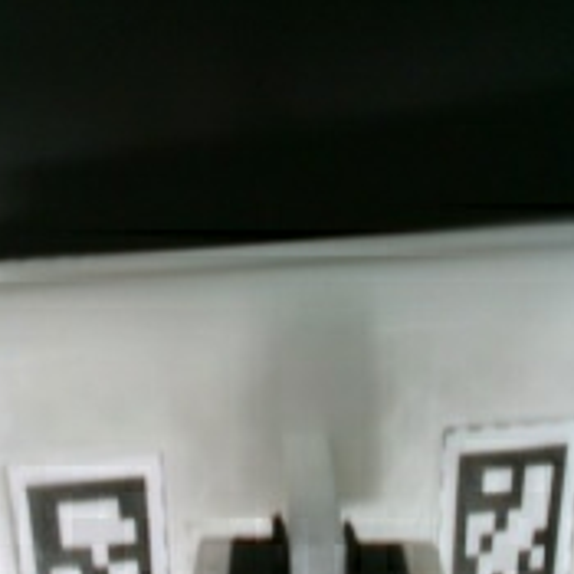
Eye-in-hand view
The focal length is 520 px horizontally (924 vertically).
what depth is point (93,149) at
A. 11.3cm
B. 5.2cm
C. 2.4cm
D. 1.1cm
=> A.
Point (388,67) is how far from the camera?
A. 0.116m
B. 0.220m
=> A.
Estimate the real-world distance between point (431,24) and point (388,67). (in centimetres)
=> 1.0cm.
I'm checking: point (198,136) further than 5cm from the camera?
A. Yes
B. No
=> A.
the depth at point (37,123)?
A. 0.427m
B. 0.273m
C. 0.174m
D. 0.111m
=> D.
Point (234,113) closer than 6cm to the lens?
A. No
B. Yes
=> A.
